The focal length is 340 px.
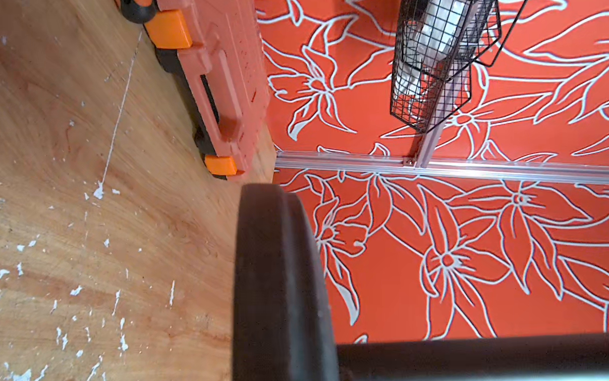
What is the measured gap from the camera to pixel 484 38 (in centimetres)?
57.8

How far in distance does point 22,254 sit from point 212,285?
336 mm

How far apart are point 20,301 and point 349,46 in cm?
59.8

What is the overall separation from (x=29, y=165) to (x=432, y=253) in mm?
831

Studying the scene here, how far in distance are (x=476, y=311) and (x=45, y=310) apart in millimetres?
826

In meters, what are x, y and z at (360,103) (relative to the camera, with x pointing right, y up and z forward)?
(0.127, 0.184, 0.781)

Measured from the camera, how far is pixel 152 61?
0.350m

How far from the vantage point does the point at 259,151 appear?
2.521 ft

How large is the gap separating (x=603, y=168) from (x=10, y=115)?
1.145m

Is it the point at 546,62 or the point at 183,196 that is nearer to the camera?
the point at 183,196

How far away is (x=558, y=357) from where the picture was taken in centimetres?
12.2

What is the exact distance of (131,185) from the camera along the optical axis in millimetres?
325

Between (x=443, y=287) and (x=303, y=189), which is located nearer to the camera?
(x=443, y=287)

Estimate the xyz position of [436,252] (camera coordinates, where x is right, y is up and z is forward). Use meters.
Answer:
(0.330, -0.146, 0.861)

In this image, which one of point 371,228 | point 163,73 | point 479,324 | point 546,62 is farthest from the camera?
point 371,228

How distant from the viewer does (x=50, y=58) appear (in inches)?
9.08

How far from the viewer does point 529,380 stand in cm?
11.9

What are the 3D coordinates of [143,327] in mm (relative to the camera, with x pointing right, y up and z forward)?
(-172, -137, 355)

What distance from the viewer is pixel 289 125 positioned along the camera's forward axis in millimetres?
883

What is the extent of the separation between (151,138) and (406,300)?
2.259ft

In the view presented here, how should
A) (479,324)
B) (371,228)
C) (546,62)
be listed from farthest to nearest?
1. (371,228)
2. (479,324)
3. (546,62)

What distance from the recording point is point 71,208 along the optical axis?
0.256m

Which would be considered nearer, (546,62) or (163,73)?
(163,73)
